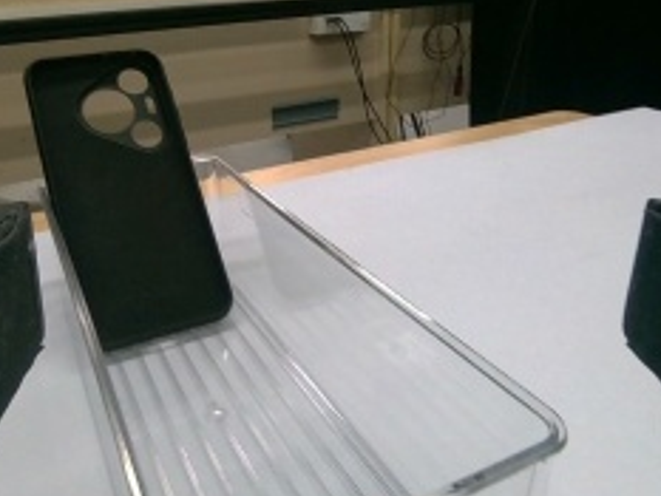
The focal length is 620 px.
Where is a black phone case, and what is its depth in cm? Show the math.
Pixel: (123, 194)
Endpoints: (55, 213), (193, 171)
Apparent span = sqrt((193 - 55)^2 + (213 - 171)^2) = 144 px
True span ≈ 7.7 cm
Distance = focal length * true span / apparent span = 620 * 7.7 / 144 = 33.2 cm
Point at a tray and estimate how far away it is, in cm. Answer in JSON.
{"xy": [310, 412], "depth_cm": 25.8}
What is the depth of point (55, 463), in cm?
23.8
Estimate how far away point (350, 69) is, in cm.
174.4
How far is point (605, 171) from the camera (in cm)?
51.4
